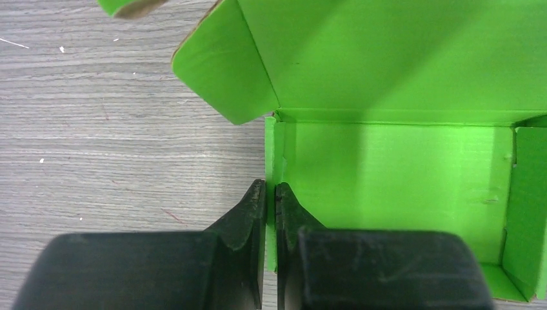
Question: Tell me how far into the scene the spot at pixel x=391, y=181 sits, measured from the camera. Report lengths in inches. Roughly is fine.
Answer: 6

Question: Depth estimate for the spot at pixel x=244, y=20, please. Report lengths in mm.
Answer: 75

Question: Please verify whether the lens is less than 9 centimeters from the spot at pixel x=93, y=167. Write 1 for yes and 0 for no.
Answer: 0

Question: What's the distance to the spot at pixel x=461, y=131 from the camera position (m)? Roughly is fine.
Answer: 0.14

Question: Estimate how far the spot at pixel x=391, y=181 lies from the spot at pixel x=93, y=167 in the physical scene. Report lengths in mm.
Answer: 182

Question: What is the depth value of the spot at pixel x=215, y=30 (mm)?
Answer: 75

